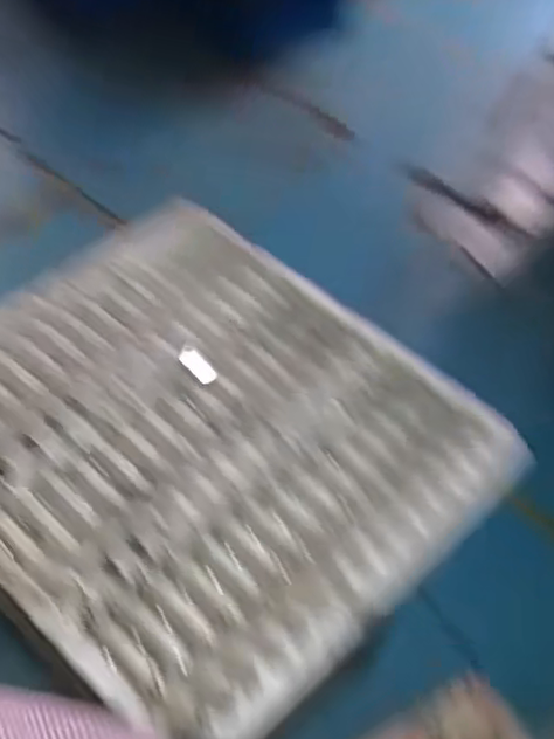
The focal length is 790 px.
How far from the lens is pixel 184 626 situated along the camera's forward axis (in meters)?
0.74

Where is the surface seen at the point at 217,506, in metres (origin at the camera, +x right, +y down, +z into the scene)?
(-0.063, 0.146, 0.820)

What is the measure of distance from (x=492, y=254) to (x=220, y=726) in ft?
7.48

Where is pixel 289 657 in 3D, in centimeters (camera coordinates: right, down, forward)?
(1.2, 26.8, 71.1)

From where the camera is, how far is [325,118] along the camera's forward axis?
286.7cm

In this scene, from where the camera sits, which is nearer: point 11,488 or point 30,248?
point 11,488

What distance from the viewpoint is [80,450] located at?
84.6cm

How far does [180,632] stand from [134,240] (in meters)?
0.60

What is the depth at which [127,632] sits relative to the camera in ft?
2.36

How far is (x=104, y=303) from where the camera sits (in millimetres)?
1042

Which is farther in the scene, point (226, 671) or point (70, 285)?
point (70, 285)

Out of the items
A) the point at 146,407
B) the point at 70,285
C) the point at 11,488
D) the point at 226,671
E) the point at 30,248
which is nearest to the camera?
the point at 226,671

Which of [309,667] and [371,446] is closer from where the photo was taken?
[309,667]

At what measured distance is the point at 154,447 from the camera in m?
0.89

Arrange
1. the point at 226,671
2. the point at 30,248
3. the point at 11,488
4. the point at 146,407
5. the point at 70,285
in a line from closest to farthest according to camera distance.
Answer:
the point at 226,671 < the point at 11,488 < the point at 146,407 < the point at 70,285 < the point at 30,248

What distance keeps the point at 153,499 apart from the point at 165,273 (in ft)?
1.24

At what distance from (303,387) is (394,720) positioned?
1.311ft

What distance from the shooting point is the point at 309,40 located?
275.2 cm

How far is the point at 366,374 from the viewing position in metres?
0.97

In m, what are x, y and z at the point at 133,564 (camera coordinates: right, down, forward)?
(-0.141, 0.193, 0.754)

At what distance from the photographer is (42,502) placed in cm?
81.0

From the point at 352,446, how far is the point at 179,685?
37.7cm

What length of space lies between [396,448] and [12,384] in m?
0.46
